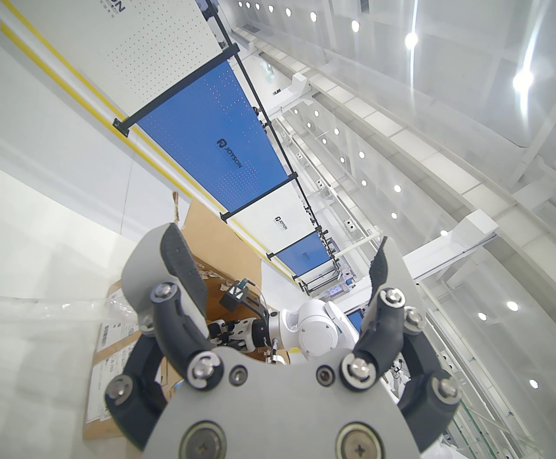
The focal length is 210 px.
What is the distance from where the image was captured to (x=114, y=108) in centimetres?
163.3

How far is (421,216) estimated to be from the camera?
7613 mm

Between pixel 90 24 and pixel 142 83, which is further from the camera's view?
pixel 142 83

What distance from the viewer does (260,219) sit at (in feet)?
10.275

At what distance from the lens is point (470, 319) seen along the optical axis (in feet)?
23.884

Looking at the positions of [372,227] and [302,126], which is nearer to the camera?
[372,227]

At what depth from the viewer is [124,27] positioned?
125.7 cm

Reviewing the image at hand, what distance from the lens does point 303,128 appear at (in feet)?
34.848

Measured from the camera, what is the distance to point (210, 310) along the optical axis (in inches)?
21.71

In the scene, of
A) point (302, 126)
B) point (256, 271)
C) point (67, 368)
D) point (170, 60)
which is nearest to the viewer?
point (67, 368)

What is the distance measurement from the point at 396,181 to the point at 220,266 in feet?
30.099

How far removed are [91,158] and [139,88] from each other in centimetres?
73.0

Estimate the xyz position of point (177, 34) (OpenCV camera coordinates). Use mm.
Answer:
(-762, -1394, 1388)

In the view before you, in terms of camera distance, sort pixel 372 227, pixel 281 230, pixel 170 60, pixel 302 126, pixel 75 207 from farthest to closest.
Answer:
pixel 302 126
pixel 372 227
pixel 281 230
pixel 170 60
pixel 75 207

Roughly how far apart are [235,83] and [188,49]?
0.411 m

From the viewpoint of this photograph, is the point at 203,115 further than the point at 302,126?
No

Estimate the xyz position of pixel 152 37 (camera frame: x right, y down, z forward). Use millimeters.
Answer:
(-924, -1355, 1351)

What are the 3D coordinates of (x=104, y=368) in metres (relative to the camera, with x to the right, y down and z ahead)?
(-0.251, 0.194, 0.270)

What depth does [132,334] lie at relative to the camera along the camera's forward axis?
0.924 ft

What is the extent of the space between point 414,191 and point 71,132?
9.165 meters

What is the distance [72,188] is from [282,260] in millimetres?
3505

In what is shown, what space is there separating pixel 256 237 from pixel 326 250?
1.820 meters

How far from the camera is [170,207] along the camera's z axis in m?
1.816
